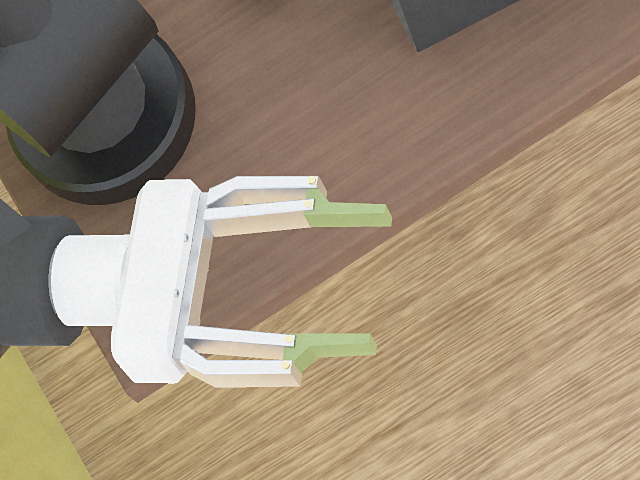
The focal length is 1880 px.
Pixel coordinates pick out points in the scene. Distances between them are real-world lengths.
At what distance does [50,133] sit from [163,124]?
118mm

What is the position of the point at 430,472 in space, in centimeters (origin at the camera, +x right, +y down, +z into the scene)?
(11.1, 23.4, 189.6)

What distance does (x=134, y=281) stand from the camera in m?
1.031

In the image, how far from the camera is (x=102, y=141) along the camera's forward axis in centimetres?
124.6

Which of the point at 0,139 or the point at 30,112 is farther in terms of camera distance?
the point at 0,139

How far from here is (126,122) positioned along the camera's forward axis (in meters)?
1.244

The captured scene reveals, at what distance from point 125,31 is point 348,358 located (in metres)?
0.845

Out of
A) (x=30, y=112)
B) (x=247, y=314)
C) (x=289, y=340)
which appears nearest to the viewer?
(x=289, y=340)

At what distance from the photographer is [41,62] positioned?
1.134 m

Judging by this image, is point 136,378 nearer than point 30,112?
Yes

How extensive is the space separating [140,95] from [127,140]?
0.102 feet

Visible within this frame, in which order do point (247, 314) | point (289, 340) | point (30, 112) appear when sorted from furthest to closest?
point (247, 314)
point (30, 112)
point (289, 340)

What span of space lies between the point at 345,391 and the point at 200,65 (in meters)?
0.703

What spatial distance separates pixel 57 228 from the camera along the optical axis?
1.063 metres

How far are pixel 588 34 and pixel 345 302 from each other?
29.92 inches

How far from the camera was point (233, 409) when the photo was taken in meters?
1.957

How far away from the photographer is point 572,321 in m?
1.915

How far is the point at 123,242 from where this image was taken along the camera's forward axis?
1.049m

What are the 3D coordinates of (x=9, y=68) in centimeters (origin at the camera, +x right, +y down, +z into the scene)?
(-18.6, -10.3, 113.1)

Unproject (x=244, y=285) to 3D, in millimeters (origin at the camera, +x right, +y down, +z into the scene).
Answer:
(-50, 30, 1246)

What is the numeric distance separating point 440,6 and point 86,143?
0.249 m

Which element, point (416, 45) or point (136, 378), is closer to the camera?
point (136, 378)

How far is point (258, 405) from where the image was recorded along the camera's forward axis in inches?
76.91
